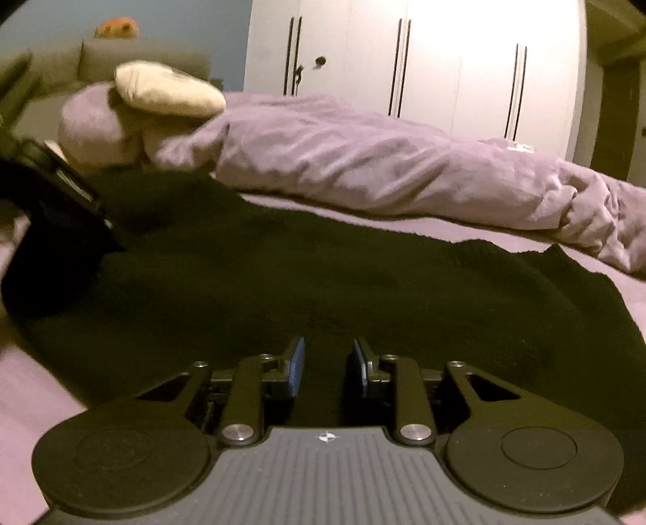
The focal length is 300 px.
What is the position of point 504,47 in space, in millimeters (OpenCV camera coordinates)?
(1169, -1477, 1318)

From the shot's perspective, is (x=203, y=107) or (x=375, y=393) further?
(x=203, y=107)

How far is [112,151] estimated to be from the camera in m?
0.474

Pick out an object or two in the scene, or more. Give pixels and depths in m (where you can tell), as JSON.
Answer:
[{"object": "black knitted garment", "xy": [323, 278]}, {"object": "crumpled purple duvet", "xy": [384, 173], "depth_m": 0.445}, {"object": "cream pillow", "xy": [169, 91], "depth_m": 0.441}]

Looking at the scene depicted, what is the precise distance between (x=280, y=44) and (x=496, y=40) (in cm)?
159.4

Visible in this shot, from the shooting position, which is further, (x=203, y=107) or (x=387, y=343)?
(x=203, y=107)

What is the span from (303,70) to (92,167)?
1.909m

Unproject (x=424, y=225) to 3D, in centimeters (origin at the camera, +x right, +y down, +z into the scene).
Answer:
(14.3, -6.8, 42.8)

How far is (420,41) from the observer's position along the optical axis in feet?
4.984

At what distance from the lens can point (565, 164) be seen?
0.419m

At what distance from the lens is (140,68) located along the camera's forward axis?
16.84 inches

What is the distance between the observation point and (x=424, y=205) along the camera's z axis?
44.5 centimetres

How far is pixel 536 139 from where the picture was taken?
1.515m

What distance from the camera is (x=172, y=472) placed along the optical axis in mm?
40

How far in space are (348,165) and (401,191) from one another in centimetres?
9.2

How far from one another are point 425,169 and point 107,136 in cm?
60.8

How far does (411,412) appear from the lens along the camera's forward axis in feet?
0.211

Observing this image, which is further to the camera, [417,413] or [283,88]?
[283,88]
